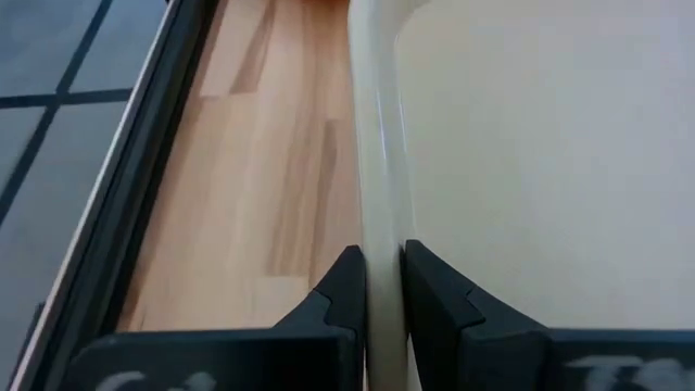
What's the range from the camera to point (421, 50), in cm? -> 19.1 cm
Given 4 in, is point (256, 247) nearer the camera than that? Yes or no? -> no
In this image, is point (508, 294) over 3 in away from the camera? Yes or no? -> yes
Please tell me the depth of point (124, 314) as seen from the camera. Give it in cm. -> 17.3 cm
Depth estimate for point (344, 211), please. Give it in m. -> 0.174 m
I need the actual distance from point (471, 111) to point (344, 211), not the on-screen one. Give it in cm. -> 8.1 cm
